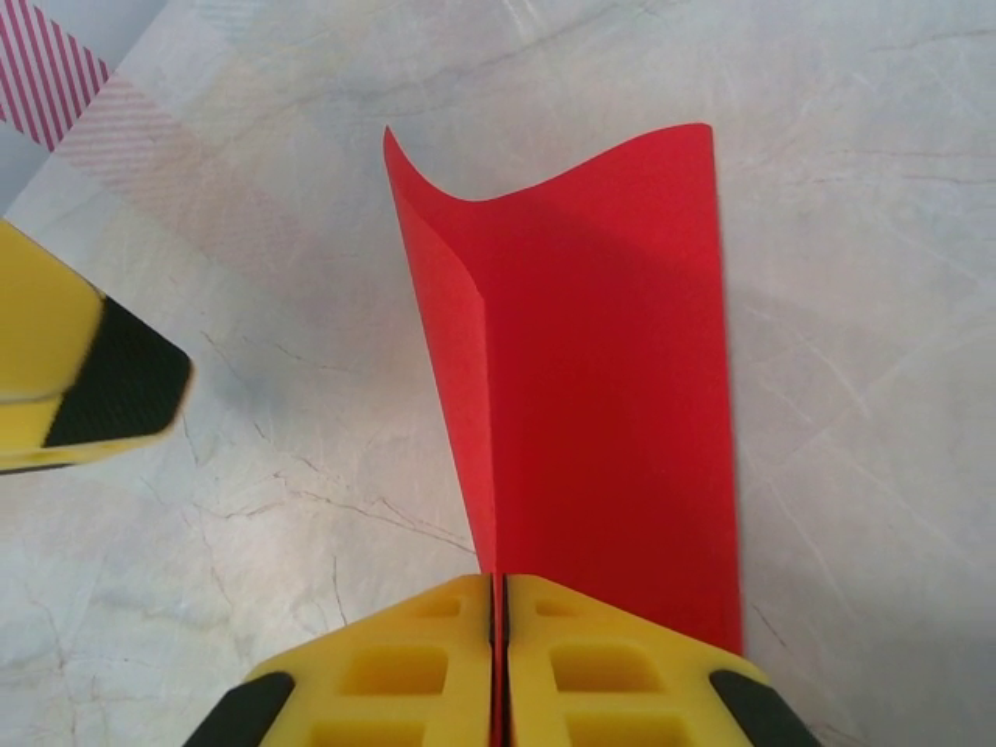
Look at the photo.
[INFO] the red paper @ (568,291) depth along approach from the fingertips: 5.6 centimeters
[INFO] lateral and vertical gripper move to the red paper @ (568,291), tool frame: 1.5 centimeters to the right; 3.1 centimeters up
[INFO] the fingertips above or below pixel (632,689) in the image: above
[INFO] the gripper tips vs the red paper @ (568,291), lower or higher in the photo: lower
